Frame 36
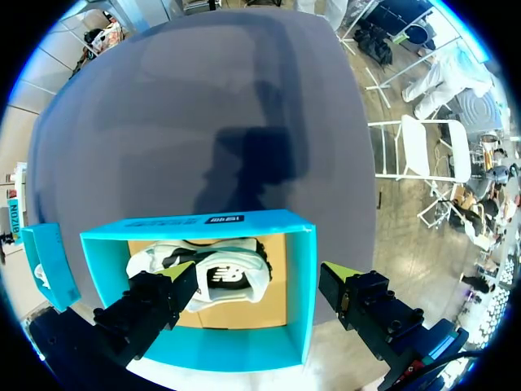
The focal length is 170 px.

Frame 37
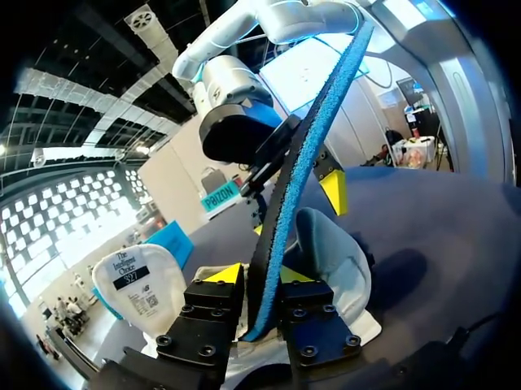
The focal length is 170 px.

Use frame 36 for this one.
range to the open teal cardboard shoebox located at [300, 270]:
23.5 centimeters
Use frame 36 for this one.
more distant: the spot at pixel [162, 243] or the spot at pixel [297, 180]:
the spot at pixel [297, 180]
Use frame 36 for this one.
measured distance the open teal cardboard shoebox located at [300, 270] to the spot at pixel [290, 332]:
21.6 centimeters
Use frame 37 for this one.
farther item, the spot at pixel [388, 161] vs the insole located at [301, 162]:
the spot at pixel [388, 161]
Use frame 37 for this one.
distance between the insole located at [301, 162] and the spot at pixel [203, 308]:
7.6 centimeters
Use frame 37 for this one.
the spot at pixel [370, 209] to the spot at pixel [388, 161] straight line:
227.5 centimeters
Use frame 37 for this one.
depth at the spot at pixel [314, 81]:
142.3 centimeters
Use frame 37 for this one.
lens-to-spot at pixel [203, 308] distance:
6.3 centimeters
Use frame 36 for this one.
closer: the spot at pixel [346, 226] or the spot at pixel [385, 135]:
the spot at pixel [346, 226]
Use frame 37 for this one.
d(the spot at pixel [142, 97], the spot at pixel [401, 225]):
615.0 centimeters
